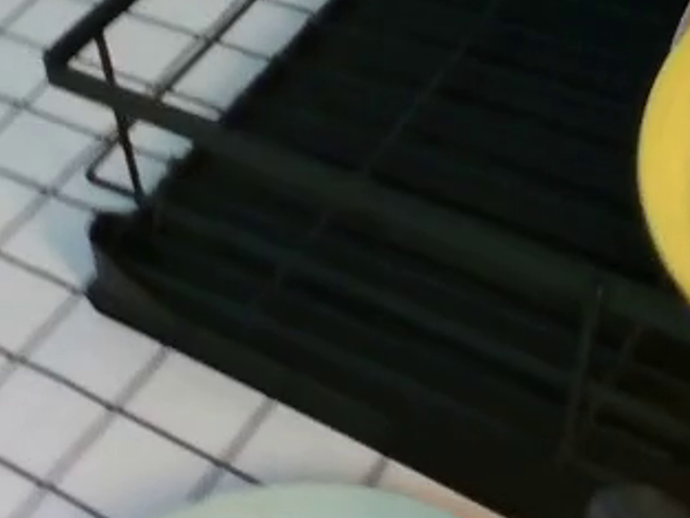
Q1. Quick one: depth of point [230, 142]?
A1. about 450 mm

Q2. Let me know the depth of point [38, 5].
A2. about 647 mm

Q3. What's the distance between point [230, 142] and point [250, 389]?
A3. about 100 mm

